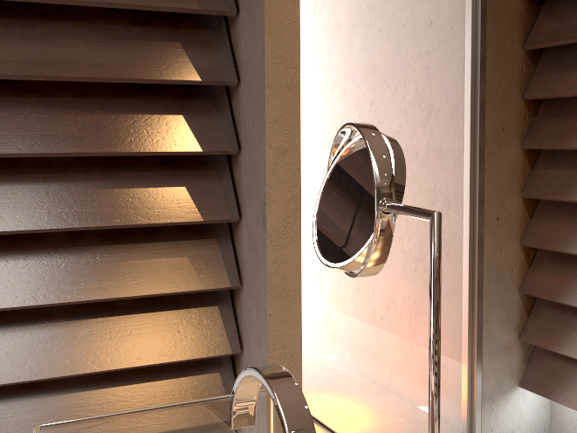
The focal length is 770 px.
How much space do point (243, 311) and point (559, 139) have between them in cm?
139

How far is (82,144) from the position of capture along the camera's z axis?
198 cm

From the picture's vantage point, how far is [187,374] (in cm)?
222

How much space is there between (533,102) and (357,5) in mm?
837

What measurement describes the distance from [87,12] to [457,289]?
1.69 metres

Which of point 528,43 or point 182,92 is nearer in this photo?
point 182,92

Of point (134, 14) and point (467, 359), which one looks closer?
point (134, 14)

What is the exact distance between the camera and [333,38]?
2633 mm

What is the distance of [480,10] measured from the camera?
9.32 ft

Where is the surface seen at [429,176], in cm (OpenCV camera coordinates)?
(52, -15, 285)

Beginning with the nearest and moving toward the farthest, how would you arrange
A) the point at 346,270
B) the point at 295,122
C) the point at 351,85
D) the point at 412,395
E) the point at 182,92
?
1. the point at 346,270
2. the point at 295,122
3. the point at 182,92
4. the point at 351,85
5. the point at 412,395

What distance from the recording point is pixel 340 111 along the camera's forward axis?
8.75 feet

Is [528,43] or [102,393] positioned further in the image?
[528,43]

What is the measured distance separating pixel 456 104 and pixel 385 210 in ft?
7.06

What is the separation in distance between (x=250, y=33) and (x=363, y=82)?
0.74 m

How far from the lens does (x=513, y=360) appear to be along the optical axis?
3.05 meters

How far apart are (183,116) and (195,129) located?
1.9 inches

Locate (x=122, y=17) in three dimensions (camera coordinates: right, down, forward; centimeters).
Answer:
(-44, -53, 208)

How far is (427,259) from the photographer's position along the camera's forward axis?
2.87 meters

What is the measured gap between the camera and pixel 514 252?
301 centimetres

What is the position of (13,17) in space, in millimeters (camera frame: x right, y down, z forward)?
(-691, -502, 1959)

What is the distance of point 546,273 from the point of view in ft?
9.65

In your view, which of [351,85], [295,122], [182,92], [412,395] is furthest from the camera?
[412,395]
